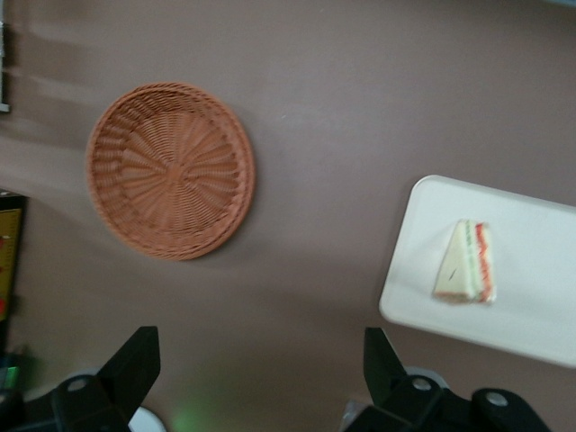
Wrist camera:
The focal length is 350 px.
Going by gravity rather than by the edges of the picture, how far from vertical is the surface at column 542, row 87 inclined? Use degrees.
90°
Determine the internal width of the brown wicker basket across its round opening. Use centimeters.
27.5cm
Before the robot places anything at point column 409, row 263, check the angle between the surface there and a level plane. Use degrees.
1°
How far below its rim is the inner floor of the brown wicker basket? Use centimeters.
4.1cm
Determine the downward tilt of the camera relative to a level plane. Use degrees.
81°
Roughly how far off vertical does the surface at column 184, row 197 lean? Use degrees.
88°
